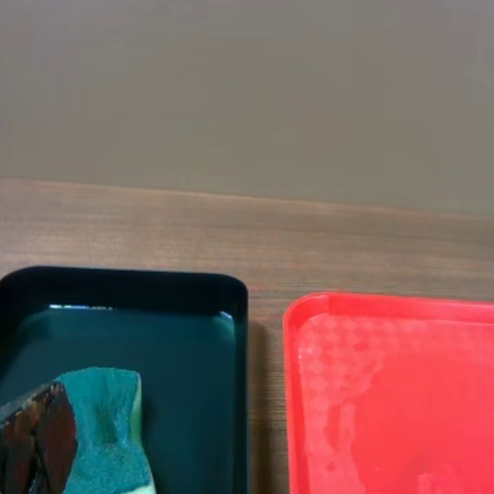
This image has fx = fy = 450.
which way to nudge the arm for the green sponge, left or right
left
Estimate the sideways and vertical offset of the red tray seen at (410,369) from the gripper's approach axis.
9.0 cm to the right / 16.9 cm down
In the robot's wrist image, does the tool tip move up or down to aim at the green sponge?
down
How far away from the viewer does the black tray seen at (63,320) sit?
34.9 cm
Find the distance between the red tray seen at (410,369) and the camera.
35.1 cm
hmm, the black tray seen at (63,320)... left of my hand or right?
left
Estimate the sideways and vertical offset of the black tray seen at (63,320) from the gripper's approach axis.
18.4 cm to the left / 13.2 cm down
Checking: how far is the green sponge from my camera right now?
22.1 cm
